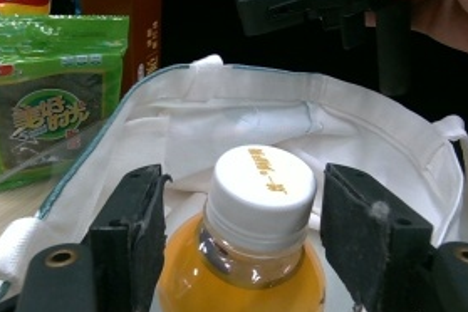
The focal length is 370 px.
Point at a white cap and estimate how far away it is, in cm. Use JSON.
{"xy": [262, 192], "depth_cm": 9.8}
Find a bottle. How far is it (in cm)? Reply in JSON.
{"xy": [242, 279], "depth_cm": 10.8}
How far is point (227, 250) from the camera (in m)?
0.107
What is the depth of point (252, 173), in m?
0.103
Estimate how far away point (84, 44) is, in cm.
25.5
